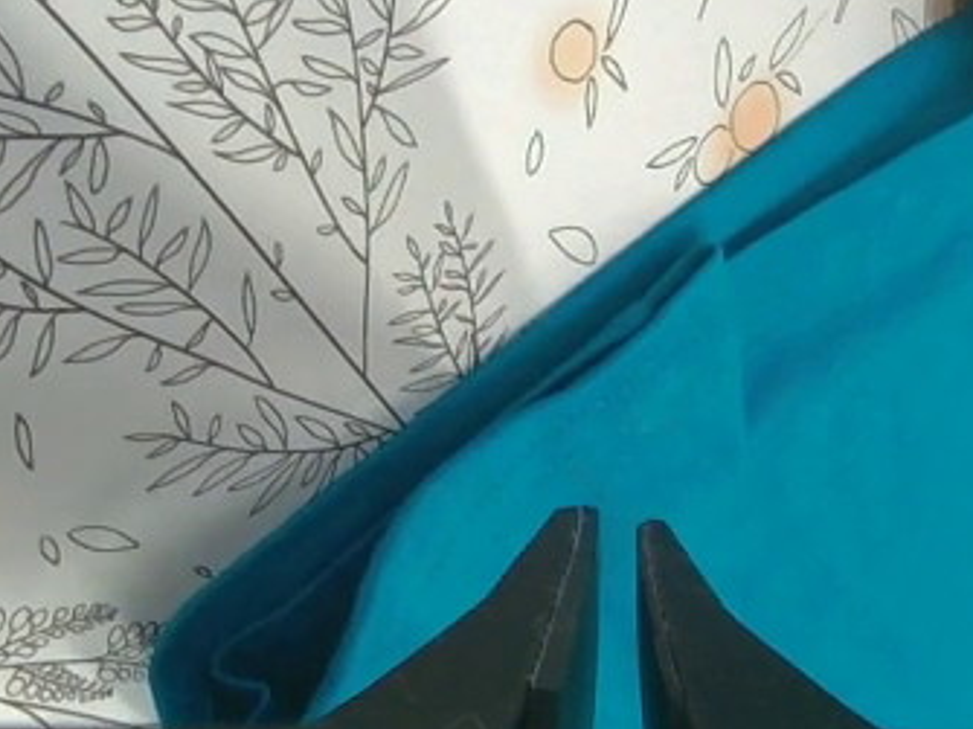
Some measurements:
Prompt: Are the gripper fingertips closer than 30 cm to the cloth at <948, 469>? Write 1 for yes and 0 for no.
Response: 1

